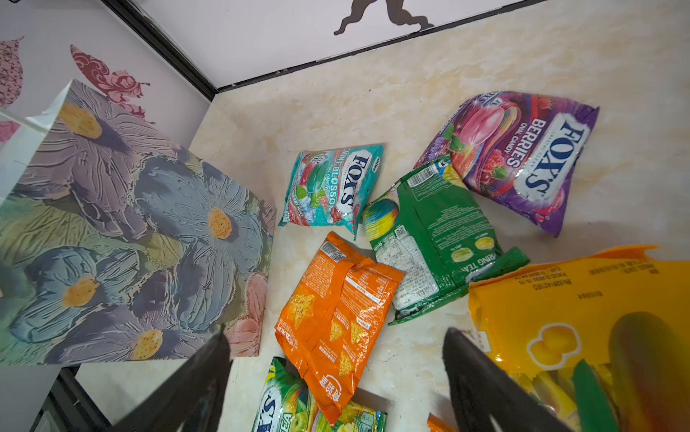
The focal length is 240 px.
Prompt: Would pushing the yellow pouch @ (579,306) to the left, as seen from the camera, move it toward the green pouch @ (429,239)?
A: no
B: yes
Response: B

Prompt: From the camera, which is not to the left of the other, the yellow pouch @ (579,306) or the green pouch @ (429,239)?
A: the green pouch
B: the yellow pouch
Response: B

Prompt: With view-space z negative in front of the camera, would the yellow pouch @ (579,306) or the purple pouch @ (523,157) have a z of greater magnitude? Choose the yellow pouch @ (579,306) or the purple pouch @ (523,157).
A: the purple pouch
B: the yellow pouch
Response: A

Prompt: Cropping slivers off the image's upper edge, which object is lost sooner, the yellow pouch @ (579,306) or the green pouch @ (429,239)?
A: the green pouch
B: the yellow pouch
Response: A

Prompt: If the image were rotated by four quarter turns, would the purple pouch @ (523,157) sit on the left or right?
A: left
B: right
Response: B

